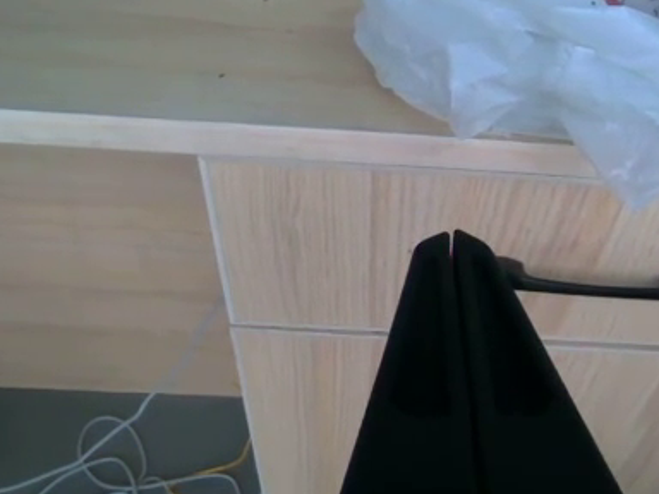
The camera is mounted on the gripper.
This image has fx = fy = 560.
The direct distance between the spot at pixel x=481, y=167 and the black handle located at x=601, y=283 works out to 111 mm.
Compared with the spot at pixel x=472, y=215, the spot at pixel x=9, y=290 is farther from the lens by 772 mm.
For the black handle located at x=601, y=283 versus the spot at pixel x=622, y=153, the deeper object is the black handle located at x=601, y=283.
The distance between the lens and the spot at pixel x=481, y=167 is 268 mm.
Seen from the camera, the spot at pixel x=639, y=301 lies at a depth of 312 mm.
The spot at pixel x=622, y=153 and the spot at pixel x=472, y=215 sit about 112 mm from each other.
